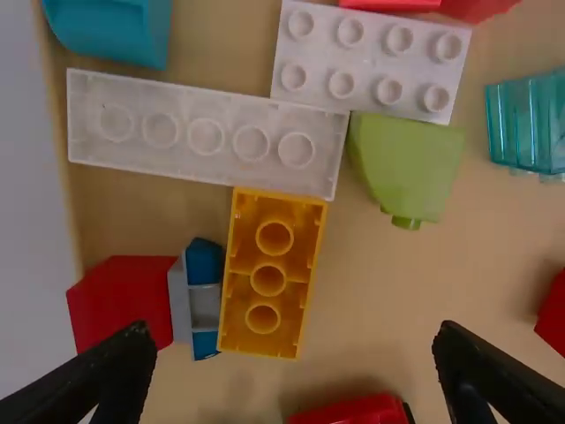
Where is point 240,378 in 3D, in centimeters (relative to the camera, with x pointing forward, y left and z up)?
(16.7, 2.4, -7.9)

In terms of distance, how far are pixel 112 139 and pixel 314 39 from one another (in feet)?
0.26

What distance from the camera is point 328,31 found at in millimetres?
113

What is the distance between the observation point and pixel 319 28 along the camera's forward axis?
0.368 ft

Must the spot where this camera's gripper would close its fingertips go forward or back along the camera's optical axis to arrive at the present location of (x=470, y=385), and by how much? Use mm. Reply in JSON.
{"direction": "back", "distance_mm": 17}

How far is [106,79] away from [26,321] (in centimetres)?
12.1

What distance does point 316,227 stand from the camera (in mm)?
121

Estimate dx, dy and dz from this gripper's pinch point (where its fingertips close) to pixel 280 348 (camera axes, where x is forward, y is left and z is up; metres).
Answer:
(0.039, 0.004, -0.017)

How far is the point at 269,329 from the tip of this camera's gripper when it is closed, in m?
0.04

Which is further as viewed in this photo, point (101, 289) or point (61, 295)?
point (61, 295)

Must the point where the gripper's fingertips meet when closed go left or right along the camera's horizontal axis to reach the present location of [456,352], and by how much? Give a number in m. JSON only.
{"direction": "right", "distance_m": 0.040}

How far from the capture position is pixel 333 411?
0.16m

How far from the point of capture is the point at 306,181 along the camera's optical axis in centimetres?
12.7

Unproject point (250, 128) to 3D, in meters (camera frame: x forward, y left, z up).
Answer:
(0.121, 0.014, 0.031)

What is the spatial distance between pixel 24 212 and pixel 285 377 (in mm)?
138

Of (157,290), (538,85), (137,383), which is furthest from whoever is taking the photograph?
(157,290)

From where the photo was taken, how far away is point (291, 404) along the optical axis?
0.560 feet

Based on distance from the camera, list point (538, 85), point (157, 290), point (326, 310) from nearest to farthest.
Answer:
1. point (538, 85)
2. point (157, 290)
3. point (326, 310)

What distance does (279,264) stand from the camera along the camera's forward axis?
0.13 m

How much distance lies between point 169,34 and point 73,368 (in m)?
0.11

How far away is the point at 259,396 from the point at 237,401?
0.040 feet

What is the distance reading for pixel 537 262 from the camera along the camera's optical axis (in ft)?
0.48

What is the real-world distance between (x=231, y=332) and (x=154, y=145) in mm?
76

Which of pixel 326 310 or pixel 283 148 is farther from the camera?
pixel 326 310

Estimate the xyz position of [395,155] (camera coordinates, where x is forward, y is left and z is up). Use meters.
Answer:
(0.104, -0.032, 0.018)

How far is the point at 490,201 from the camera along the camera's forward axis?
14.1 cm

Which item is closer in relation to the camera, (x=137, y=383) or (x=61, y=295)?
(x=137, y=383)
